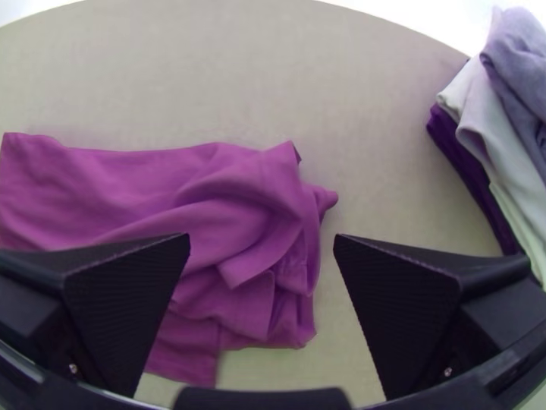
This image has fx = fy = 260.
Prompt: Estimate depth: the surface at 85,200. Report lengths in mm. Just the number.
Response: 165

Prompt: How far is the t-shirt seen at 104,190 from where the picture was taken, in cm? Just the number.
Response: 16.9

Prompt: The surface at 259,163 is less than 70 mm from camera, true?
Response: Nope.

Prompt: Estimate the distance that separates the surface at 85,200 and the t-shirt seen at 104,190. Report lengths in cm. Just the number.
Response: 1.9

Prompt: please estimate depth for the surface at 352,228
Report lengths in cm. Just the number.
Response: 22.5

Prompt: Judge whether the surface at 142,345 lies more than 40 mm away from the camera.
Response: Yep.

